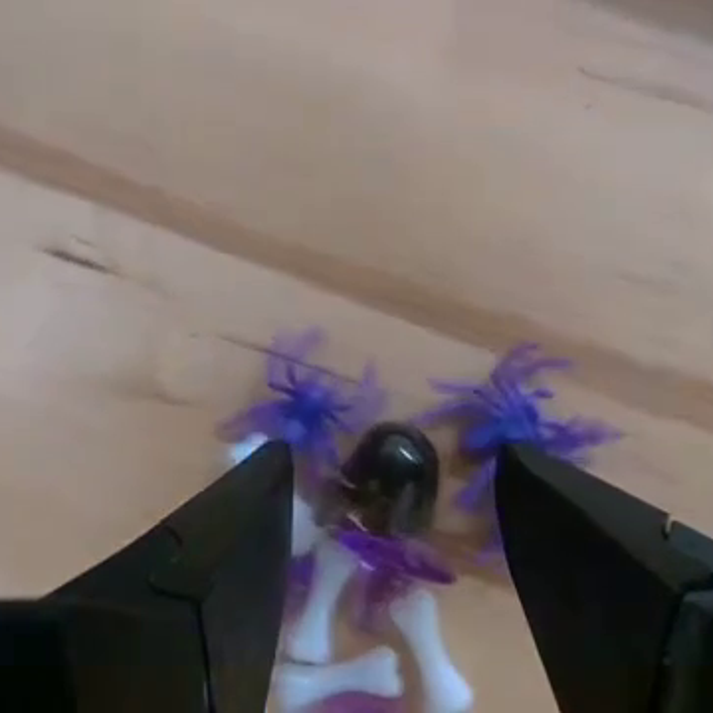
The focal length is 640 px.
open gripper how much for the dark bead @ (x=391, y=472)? About 19 millimetres, judging by the image.
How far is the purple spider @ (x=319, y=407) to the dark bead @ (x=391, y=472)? It comes to 19 millimetres.
